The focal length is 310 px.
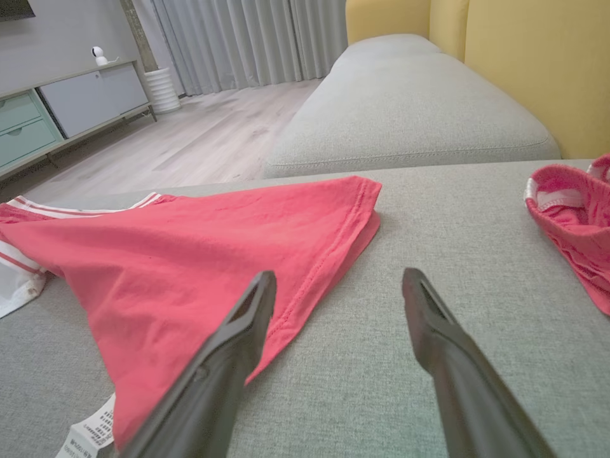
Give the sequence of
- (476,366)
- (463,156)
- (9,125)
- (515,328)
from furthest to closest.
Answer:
(9,125)
(463,156)
(515,328)
(476,366)

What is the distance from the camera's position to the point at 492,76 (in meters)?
0.926

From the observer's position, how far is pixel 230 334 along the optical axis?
0.260ft

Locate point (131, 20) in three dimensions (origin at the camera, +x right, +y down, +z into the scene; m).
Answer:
(-1.557, -1.869, 3.025)

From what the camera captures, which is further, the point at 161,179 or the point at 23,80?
the point at 23,80

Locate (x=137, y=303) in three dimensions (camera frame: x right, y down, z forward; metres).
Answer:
(-0.112, 0.050, 0.215)

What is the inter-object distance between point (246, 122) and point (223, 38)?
1.802m

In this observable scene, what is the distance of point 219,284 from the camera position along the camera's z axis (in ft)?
0.726

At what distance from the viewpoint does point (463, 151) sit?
509 millimetres

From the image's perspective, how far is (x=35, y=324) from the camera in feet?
0.845

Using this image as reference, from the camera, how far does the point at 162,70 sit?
10.285 ft

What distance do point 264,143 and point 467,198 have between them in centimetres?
170.5

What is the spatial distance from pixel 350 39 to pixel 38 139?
2.249 metres

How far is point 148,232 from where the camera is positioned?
24.9 centimetres

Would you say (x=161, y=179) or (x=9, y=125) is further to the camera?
(x=9, y=125)

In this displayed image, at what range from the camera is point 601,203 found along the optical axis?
7.64 inches

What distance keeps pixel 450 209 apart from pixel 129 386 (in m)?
0.275

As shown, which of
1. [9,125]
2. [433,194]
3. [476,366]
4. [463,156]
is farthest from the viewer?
[9,125]

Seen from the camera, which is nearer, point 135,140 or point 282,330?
point 282,330

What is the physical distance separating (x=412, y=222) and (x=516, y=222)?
0.086 meters

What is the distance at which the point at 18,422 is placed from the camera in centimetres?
18.9

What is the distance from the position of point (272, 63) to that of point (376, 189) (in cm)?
380.2

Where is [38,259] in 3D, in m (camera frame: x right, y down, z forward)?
(-0.214, 0.025, 0.262)
